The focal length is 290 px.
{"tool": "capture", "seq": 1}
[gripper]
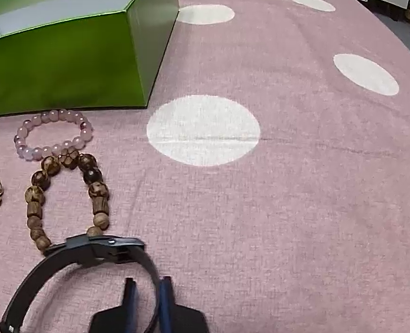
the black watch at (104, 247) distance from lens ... 122 mm
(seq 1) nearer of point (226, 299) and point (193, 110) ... point (226, 299)
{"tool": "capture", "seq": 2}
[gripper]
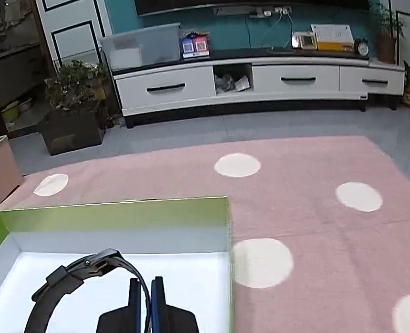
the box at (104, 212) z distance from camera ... 283 mm
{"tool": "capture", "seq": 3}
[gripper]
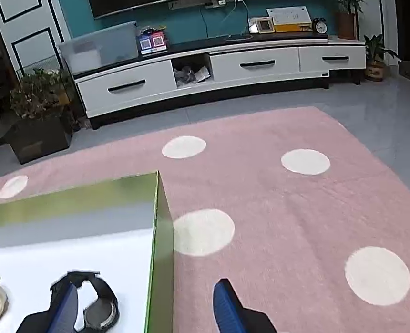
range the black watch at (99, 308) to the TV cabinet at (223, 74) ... 1745 mm
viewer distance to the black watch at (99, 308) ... 224 mm
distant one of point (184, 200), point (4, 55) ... point (4, 55)
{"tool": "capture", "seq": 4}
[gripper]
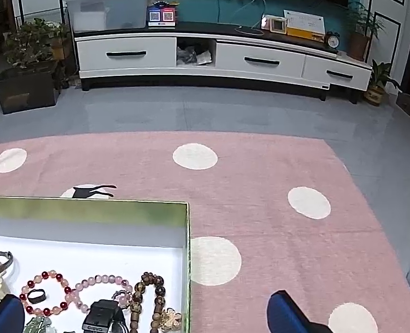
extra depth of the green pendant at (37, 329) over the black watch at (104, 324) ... 28 mm
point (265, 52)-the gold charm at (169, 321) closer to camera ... the gold charm at (169, 321)
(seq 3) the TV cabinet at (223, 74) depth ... 1804 mm
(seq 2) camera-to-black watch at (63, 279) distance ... 114 mm
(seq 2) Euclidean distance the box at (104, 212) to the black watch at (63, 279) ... 173 mm
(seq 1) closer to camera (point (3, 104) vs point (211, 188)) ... point (211, 188)
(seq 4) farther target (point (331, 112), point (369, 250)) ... point (331, 112)
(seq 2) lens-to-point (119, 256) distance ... 128 mm
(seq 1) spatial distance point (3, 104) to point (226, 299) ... 222 mm
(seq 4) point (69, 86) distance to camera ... 1808 mm
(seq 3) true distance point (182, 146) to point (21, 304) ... 340 mm
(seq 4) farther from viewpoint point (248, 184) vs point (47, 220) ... point (248, 184)
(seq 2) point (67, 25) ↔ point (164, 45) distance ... 766 mm
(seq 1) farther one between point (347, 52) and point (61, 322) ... point (347, 52)
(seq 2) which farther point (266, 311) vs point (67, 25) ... point (67, 25)
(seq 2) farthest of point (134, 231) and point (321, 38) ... point (321, 38)
